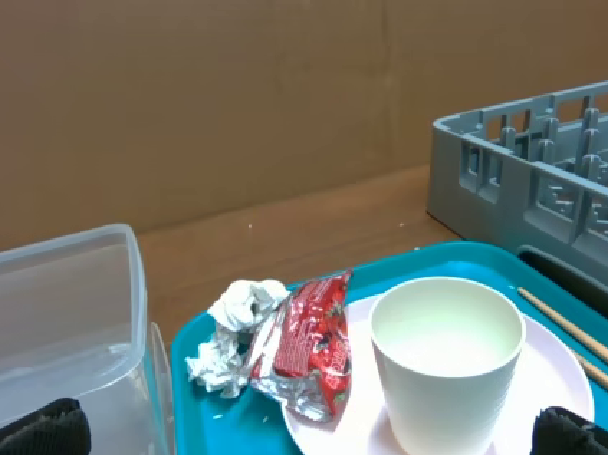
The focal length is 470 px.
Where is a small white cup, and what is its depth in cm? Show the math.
Pixel: (446, 322)
Opposite edges: (406, 451), (462, 281)
Size in pixels = √((462 − 406)² + (451 − 281)²) = 179 px
Physical size ≈ 9.8 cm
Distance = focal length × physical size / size in pixels = 470 × 9.8 / 179 = 25.7 cm
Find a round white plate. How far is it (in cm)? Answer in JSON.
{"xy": [349, 447], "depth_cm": 27.4}
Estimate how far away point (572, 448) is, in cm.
8.1
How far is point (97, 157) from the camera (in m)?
0.55
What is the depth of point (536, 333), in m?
0.32
